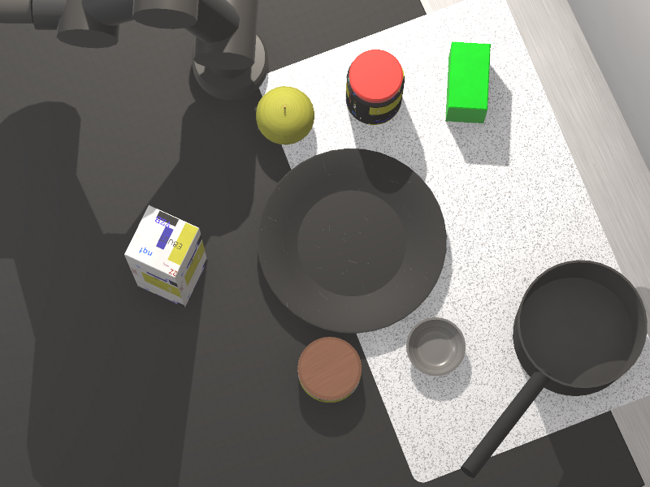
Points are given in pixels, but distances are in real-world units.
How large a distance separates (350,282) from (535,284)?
0.25m

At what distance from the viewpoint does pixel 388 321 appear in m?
2.82

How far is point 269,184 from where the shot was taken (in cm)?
288.5

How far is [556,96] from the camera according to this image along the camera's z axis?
3556 mm

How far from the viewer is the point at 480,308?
9.349 ft

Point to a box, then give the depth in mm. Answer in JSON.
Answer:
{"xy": [166, 256], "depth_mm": 2648}

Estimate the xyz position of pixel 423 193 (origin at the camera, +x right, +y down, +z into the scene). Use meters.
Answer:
(0.134, -0.068, 2.861)

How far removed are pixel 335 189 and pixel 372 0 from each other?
0.28 metres

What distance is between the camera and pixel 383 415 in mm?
2819

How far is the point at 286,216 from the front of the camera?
2.86 m

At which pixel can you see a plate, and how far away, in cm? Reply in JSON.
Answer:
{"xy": [352, 240], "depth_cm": 286.4}

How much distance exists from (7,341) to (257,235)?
36.6 cm

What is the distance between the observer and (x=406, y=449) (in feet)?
9.22

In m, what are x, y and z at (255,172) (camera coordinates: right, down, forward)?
(-0.095, -0.098, 2.888)

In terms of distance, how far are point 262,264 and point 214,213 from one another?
0.10m

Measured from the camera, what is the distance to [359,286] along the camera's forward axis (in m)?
2.85
